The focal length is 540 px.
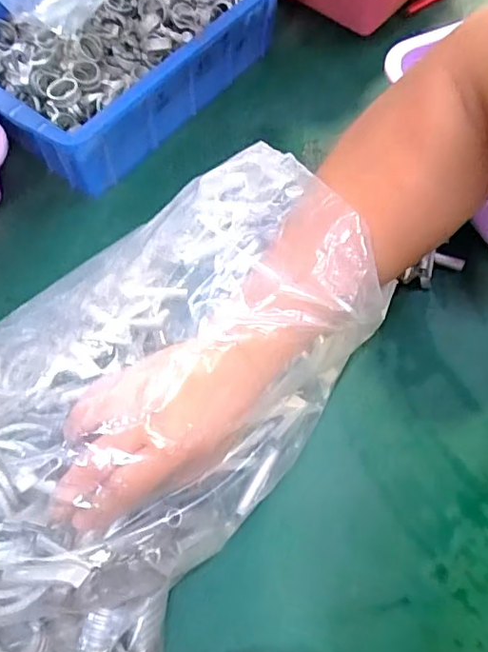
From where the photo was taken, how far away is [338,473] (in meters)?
0.388

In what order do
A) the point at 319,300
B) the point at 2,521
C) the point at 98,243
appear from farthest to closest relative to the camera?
the point at 98,243
the point at 2,521
the point at 319,300

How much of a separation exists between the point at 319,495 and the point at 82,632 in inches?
6.65

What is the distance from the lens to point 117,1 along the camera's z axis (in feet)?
1.567

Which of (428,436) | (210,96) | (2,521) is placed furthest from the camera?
(210,96)

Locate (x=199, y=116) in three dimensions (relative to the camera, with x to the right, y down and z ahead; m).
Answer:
(-0.043, -0.200, 0.507)

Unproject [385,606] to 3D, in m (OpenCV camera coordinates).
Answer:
(0.091, 0.179, 0.352)

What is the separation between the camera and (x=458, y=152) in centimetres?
27.2

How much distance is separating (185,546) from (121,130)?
31.6 centimetres

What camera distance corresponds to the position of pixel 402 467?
389 millimetres

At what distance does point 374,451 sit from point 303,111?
0.331m

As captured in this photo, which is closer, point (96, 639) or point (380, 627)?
point (96, 639)

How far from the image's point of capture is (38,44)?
1.483 ft

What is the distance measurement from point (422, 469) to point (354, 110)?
0.349m

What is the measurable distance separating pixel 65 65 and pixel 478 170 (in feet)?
1.123

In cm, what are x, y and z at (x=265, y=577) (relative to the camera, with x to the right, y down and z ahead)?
(1.4, 16.3, 35.9)

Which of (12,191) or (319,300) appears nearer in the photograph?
(319,300)

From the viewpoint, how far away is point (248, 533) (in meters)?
0.370

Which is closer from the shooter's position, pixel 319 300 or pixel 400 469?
pixel 319 300

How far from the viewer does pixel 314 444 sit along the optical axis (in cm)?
39.3

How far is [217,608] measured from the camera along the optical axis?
1.148 ft

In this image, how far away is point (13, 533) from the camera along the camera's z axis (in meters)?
0.320

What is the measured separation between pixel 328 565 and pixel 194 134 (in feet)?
1.221
